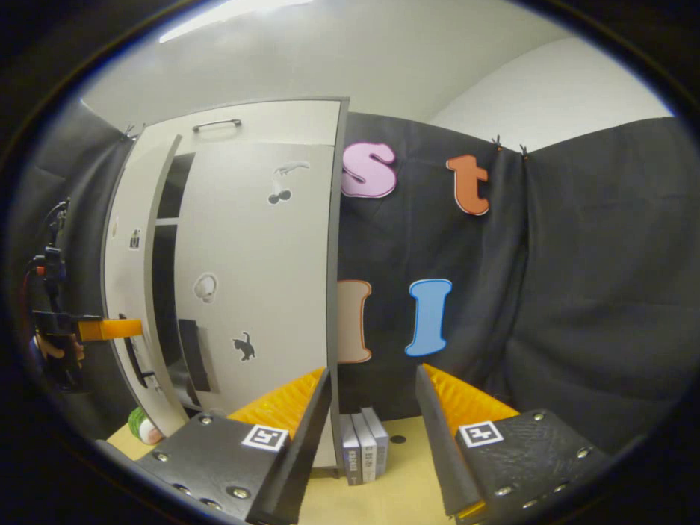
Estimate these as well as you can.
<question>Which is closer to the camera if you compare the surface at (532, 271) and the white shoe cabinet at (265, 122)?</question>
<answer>white shoe cabinet at (265, 122)</answer>
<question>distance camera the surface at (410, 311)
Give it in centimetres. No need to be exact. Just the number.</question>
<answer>77</answer>
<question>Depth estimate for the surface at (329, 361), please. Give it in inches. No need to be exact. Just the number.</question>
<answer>15</answer>
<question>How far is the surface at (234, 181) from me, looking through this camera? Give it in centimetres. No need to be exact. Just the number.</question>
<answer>38</answer>
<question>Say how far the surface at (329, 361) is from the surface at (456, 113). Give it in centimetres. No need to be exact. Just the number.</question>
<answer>230</answer>
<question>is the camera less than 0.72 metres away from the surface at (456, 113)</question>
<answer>no</answer>
